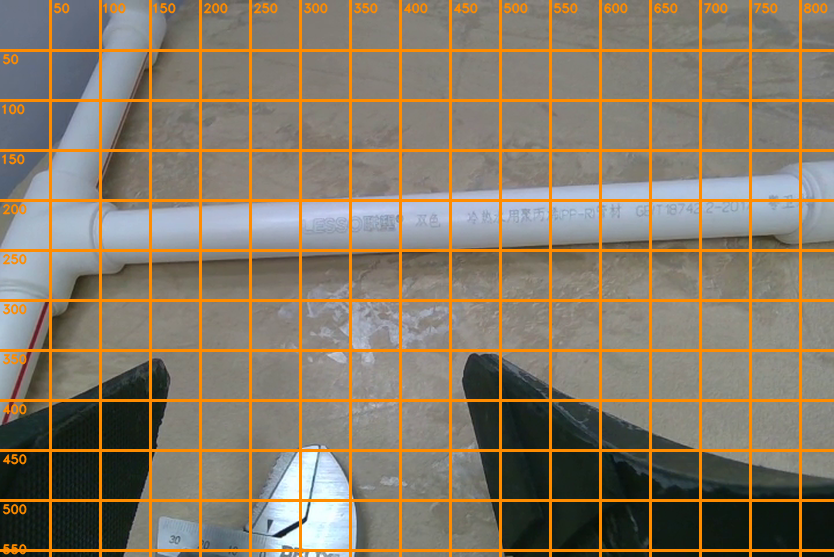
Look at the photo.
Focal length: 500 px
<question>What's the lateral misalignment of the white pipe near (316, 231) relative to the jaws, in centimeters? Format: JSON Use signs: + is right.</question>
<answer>{"right_cm": -0.7}</answer>
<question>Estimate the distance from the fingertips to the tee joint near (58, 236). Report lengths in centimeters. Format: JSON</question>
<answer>{"value_cm": 15.2}</answer>
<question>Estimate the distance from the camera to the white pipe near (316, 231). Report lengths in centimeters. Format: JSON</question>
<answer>{"value_cm": 21.8}</answer>
